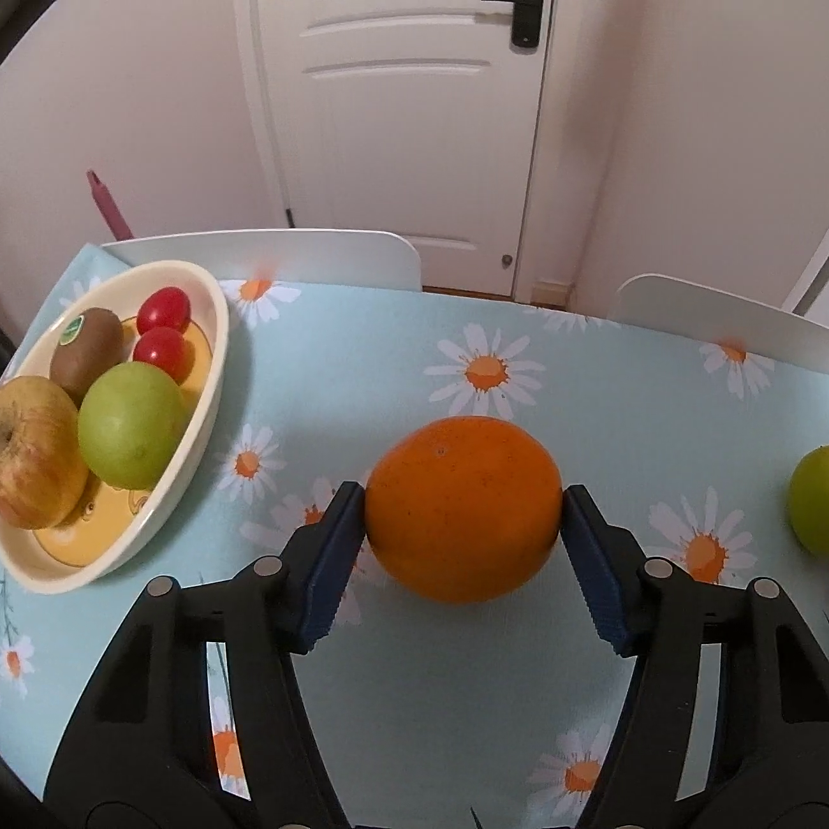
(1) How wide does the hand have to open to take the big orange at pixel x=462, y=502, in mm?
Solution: Best guess: 54 millimetres.
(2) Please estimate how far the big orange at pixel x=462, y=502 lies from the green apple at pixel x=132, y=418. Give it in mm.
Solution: I get 118 millimetres.
